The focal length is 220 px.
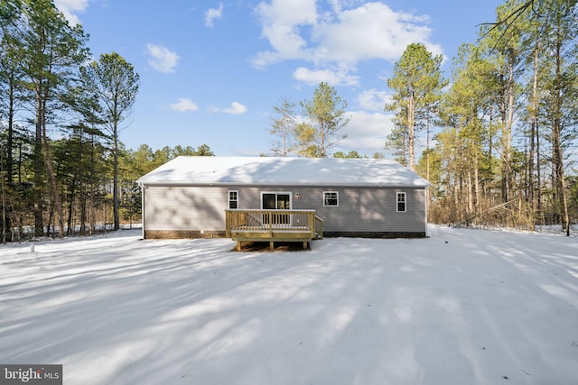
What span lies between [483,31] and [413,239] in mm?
15669

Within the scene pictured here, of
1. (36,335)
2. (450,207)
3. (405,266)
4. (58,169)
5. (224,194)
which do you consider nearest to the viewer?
(36,335)

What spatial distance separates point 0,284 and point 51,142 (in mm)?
12515

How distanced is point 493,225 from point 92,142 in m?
25.7

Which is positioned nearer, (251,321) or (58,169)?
(251,321)

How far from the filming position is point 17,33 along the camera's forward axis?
10.6 m

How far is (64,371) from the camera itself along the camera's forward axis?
239cm

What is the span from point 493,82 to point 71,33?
25.4 meters

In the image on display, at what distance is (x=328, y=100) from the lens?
67.4 feet

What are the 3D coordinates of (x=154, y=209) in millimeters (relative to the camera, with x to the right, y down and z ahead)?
(-6359, 814, 10641)

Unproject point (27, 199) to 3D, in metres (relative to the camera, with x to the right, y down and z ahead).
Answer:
(-12.85, 0.36, 11.03)

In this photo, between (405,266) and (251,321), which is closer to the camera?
(251,321)

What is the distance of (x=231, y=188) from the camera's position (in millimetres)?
10859

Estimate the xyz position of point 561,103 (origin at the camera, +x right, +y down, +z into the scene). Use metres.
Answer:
(13.43, -4.41, 11.07)

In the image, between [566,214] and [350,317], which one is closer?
[350,317]

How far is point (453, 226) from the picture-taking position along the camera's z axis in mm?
15008

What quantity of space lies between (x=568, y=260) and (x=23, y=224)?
2200 centimetres

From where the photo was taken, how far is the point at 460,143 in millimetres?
17297

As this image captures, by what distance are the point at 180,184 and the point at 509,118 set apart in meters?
20.3

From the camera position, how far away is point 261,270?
19.3 feet

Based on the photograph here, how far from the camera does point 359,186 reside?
10.8 metres

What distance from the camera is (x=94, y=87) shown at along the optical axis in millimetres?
14805

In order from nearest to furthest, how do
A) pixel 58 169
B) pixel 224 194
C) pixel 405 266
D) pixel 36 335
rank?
1. pixel 36 335
2. pixel 405 266
3. pixel 224 194
4. pixel 58 169
